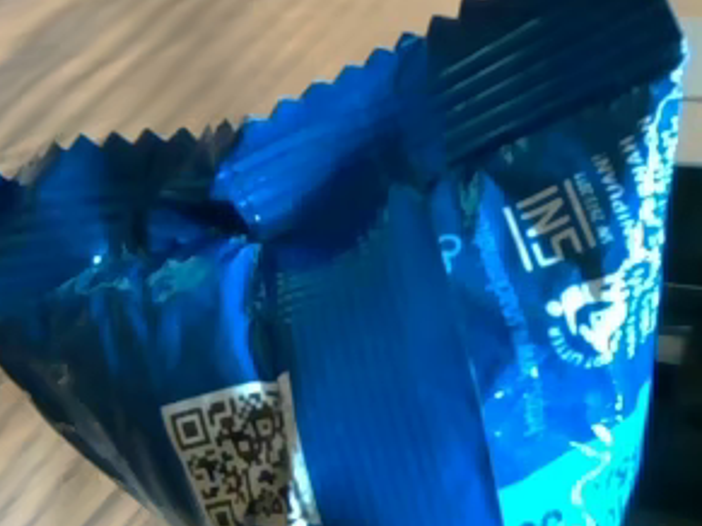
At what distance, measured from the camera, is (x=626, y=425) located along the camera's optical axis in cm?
6.2

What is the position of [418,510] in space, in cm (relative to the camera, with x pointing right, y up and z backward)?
(0.5, -1.9, -6.0)

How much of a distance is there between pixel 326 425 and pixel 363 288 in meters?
0.011

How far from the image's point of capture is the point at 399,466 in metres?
0.061

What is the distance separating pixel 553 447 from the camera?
0.061m

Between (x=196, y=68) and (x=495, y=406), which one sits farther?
(x=196, y=68)

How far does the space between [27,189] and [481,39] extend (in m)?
0.046

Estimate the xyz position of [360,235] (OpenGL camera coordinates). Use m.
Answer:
(0.001, 0.002, -0.065)

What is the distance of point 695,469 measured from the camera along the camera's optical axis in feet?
0.490

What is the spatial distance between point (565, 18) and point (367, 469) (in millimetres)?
40

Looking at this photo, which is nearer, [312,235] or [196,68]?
[312,235]

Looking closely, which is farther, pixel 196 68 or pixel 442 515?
pixel 196 68

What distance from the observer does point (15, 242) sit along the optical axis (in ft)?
0.254

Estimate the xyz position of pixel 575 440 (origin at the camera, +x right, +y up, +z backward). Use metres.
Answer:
(0.018, -0.014, -0.061)

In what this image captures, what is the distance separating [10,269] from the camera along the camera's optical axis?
76mm

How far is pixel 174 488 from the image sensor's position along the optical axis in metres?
0.069

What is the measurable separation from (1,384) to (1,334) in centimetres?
13.2

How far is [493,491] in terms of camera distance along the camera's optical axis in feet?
0.196

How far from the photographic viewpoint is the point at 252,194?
7.1 cm

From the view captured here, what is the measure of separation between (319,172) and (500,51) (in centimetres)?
1.9

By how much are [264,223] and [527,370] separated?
2.6cm
